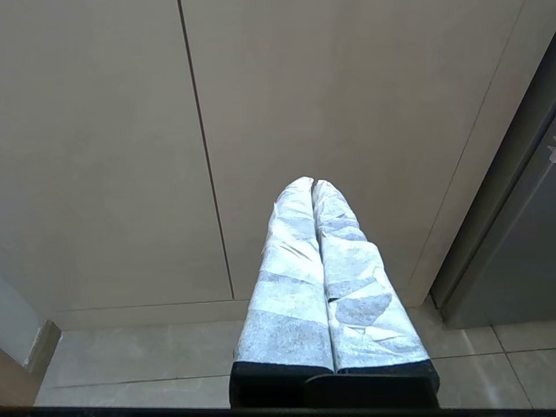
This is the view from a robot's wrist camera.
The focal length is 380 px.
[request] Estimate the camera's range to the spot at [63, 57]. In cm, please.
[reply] Close to 51.9 centimetres.
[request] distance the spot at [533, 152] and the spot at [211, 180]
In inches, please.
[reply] Looks like 22.7 inches.
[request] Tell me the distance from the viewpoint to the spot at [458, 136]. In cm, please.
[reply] I'd say 67.8 centimetres.
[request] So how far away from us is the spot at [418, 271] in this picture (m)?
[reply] Around 0.988 metres.
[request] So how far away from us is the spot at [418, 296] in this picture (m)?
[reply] It's roughly 1.086 metres from the lens.
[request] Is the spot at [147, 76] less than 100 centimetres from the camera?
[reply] Yep
